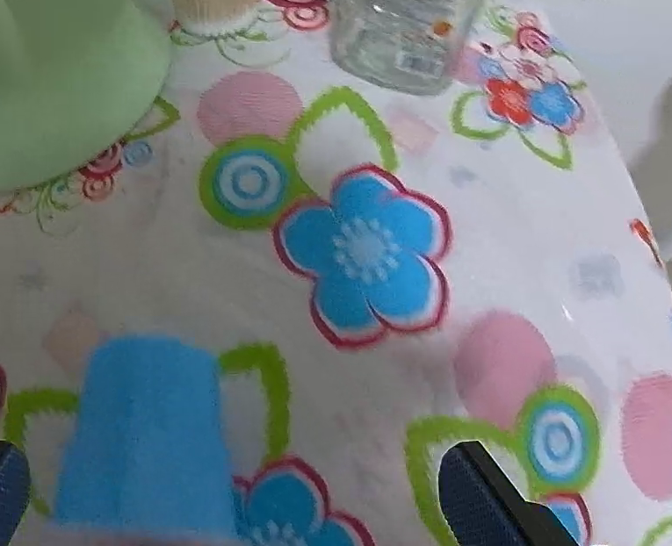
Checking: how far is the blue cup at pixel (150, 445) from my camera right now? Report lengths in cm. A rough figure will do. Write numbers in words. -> Sixteen centimetres.
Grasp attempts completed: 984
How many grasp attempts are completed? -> 984 grasp attempts
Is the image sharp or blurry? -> Blurry
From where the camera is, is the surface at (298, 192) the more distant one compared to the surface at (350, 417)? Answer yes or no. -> Yes.
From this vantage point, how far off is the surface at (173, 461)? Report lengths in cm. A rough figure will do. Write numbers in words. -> Sixteen centimetres.
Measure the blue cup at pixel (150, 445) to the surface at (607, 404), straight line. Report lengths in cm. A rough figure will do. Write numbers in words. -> Twenty-one centimetres.
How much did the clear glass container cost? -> Can't tell from the photo.
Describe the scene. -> A table is covered with a white cloth printed with colourful flowers, leaves and circles. A blue cup-shaped object sits near the gripper's fingers, with a pale green rounded object and a clear glass container farther back.
